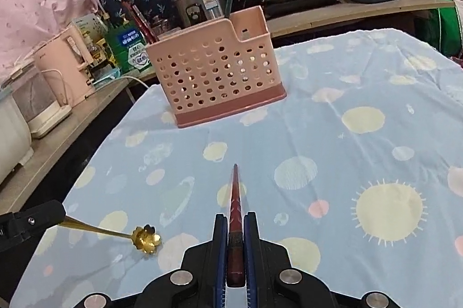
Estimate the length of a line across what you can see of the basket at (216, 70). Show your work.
Real size ≈ 17.9 cm
Edge pixels: (162, 86), (273, 50)
Size in pixels = √((273 − 162)² + (86 − 50)²) = 117 px
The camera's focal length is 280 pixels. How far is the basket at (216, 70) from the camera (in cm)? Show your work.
Distance = focal length × real size / size in pixels = 280 × 17.9 / 117 = 42.8 cm
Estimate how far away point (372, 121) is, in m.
0.304
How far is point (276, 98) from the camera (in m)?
0.427
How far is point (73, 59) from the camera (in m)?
0.764
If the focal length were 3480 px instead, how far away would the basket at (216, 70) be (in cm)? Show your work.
Distance = focal length × real size / size in pixels = 3480 × 17.9 / 117 = 532.4 cm
